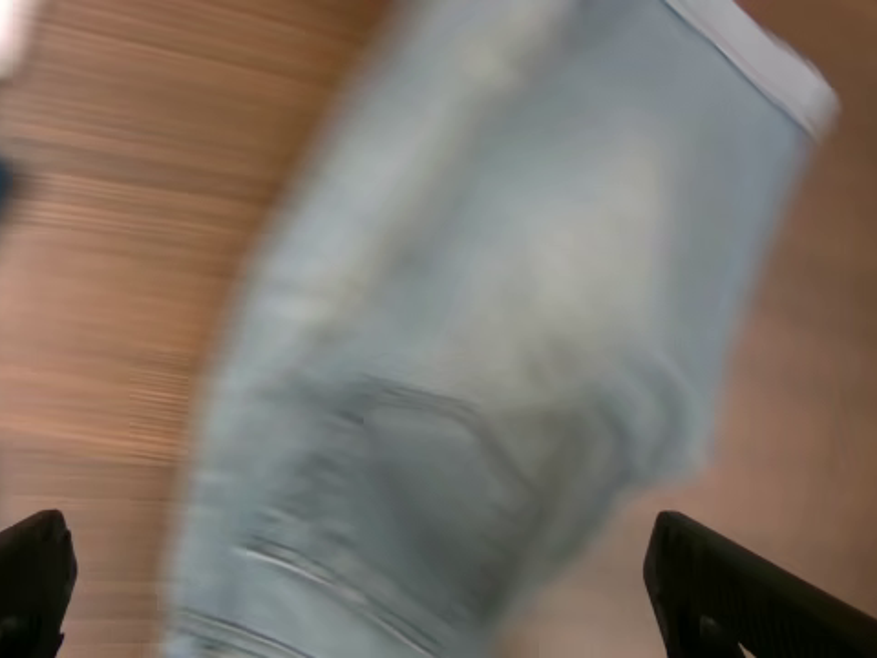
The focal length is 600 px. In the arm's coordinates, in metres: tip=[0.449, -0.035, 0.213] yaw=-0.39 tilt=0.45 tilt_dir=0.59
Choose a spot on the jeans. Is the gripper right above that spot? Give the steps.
Jeans: at (470, 368)
Where the gripper would land: (252, 357)
Gap right in the picture ≈ 0.124 m
Gap up in the picture ≈ -0.010 m
Picture right, in the arm's axes = (cos(yaw), sin(yaw)) = (cos(-0.39), sin(-0.39)) = (0.925, -0.380)
Picture up, in the arm's axes = (-sin(yaw), cos(yaw)) = (0.380, 0.925)
Move = gap right * picture right + gap up * picture up = 0.124 * (0.925, -0.380) + (-0.010) * (0.380, 0.925) = (0.111, -0.056) m
Goal = tip + move = (0.449, -0.035) + (0.111, -0.056) = (0.560, -0.091) m
Distance to move = sqrt(0.111^2 + (-0.056)^2) = 0.124 m
Lined up (within 0.02 m)? 0.124 >= 0.02, so no
